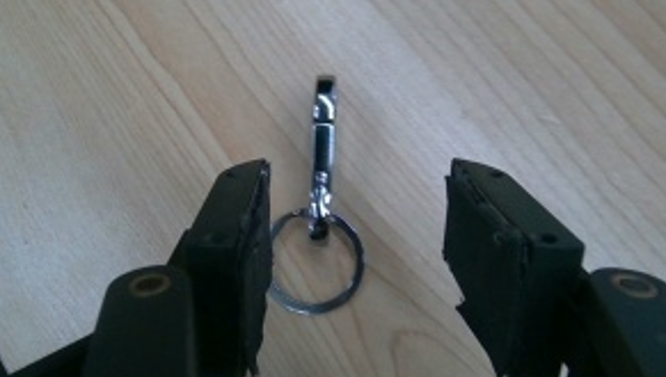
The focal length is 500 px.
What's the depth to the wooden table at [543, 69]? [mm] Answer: 154 millimetres
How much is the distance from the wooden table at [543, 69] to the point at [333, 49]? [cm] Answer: 6.5 centimetres
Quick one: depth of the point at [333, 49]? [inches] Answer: 6.2 inches
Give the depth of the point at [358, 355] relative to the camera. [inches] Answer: 5.6 inches
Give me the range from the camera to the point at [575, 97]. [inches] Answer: 6.0 inches
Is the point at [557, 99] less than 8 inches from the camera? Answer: yes
